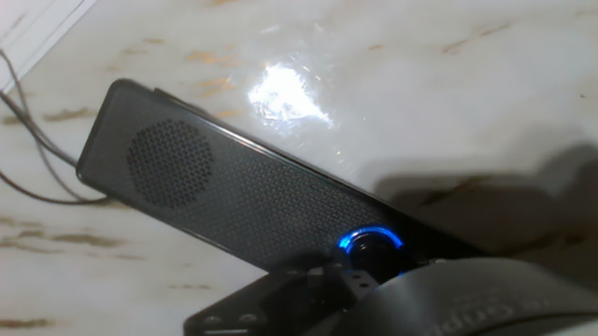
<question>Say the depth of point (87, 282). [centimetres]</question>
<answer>28.9 centimetres.</answer>
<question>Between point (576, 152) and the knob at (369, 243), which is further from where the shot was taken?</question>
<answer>Point (576, 152).</answer>
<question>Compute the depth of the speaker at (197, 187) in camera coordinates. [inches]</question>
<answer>9.0 inches.</answer>
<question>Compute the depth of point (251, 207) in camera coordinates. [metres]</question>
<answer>0.229 metres.</answer>
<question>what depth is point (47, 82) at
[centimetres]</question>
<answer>27.8 centimetres.</answer>
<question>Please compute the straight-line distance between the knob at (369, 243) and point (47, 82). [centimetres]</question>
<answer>23.1 centimetres.</answer>
